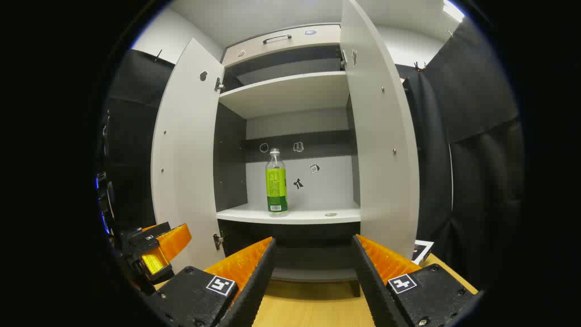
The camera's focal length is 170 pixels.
Where along the depth axis is the bottle at (275, 183), counting from the camera?
Answer: approximately 0.500 meters
What's the distance between the bottle at (275, 183) and the surface at (329, 99)?
Answer: approximately 0.424 meters
What is the distance between the camera and the surface at (329, 99)?
Answer: approximately 0.621 meters
From the camera's viewpoint, is the surface at (274, 124) closer in than the surface at (323, 304)?
Answer: no
Distance between the surface at (274, 124) and the surface at (398, 279) please
Answer: approximately 0.770 meters
Where along the depth axis is the surface at (187, 96), counting from the camera?
Answer: approximately 0.397 meters
